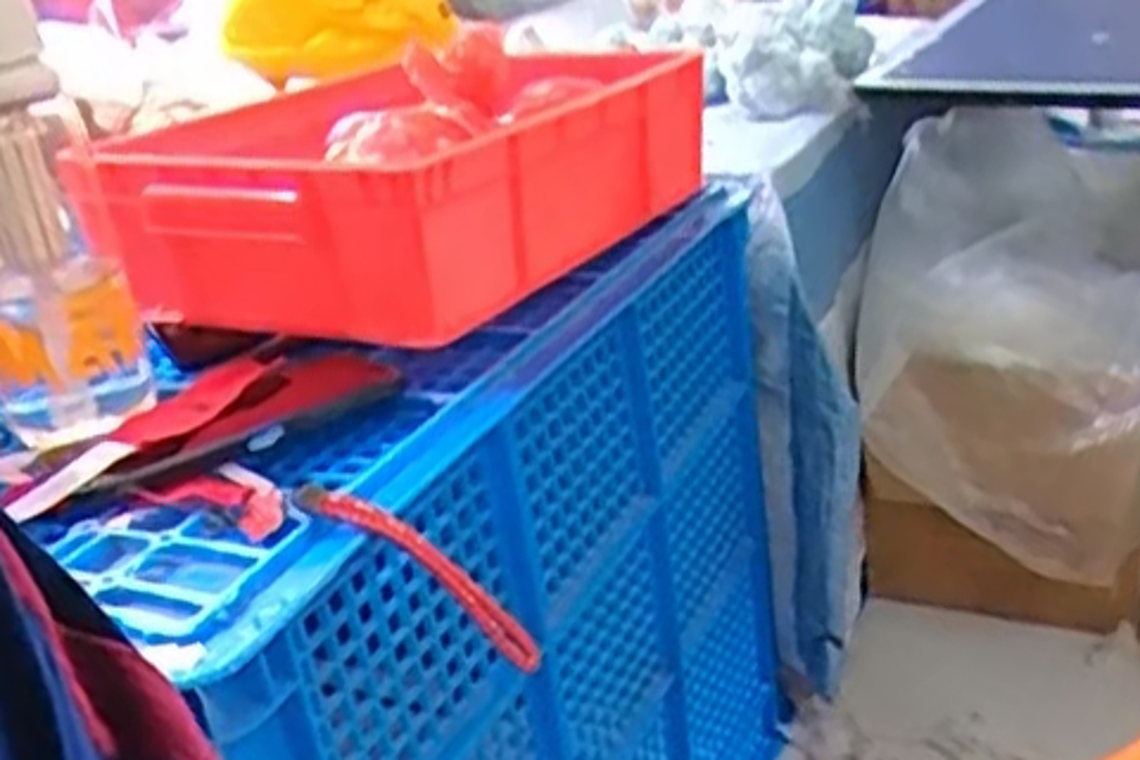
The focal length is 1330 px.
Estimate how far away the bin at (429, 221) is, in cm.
81.2
